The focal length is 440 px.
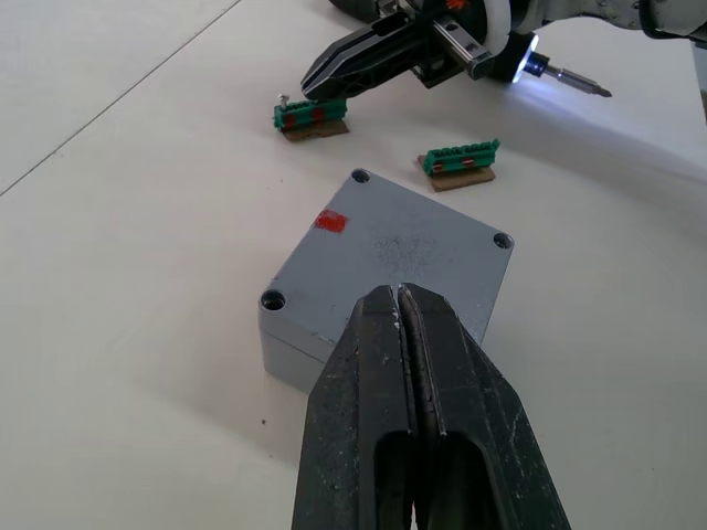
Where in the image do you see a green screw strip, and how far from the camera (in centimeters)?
[310,113], 24.6 centimeters

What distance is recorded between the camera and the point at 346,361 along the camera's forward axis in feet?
0.228

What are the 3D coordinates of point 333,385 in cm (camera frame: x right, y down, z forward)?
(-0.3, 1.8, 6.6)

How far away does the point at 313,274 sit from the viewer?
14.5 cm

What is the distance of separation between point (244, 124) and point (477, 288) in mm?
178

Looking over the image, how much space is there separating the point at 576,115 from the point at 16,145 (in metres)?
0.354

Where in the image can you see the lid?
(409, 247)

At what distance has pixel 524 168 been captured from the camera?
0.273m

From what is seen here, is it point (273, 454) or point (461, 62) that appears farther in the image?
point (461, 62)

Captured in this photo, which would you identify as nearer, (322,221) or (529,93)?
(322,221)

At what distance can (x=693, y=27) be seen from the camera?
234mm

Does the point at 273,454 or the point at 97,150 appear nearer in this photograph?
the point at 273,454

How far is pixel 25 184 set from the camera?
21.2cm

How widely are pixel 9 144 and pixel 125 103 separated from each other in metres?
0.063

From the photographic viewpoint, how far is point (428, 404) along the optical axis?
6.1cm

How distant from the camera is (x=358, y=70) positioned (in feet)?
0.794

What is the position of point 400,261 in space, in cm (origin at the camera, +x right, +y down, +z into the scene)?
(1.6, -0.1, 15.3)

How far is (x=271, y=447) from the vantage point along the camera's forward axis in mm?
158

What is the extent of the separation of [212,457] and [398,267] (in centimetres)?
9.5
